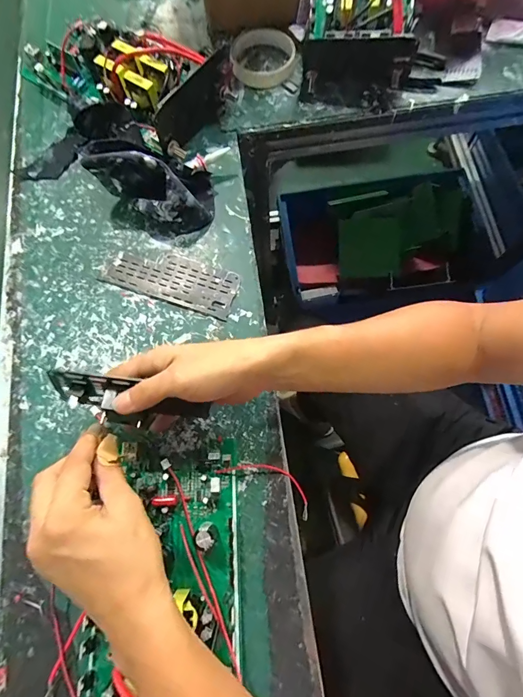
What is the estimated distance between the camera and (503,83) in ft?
1.493

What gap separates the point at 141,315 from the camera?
39.1 centimetres

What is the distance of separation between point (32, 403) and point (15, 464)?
0.060m

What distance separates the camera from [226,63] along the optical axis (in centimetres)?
41.1

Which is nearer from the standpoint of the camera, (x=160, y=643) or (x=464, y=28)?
(x=160, y=643)

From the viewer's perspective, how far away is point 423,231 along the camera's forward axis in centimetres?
100.2

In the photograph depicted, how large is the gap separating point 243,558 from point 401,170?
1.460 m

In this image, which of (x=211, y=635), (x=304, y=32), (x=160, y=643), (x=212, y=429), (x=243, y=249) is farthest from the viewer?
(x=304, y=32)

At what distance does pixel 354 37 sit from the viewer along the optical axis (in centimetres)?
40.5

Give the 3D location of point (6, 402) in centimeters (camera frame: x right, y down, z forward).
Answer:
(-26.5, 5.7, 37.0)

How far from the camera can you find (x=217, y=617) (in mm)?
297

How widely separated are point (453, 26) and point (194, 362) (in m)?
0.538

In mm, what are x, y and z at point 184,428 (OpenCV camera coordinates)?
(-77, 80, 358)

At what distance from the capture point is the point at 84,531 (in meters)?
0.227

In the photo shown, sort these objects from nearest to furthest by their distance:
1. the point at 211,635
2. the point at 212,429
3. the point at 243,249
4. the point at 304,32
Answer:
the point at 211,635 < the point at 212,429 < the point at 243,249 < the point at 304,32

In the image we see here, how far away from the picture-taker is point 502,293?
81.9cm

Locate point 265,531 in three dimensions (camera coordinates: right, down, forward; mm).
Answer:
(4, 171, 332)

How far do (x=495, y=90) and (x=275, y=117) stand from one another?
28.3cm

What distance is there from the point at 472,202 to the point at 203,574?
107.1 cm

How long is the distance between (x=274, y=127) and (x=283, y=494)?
44.1cm

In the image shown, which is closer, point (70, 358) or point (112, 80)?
point (70, 358)

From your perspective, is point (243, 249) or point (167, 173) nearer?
point (167, 173)

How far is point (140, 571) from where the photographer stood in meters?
0.232
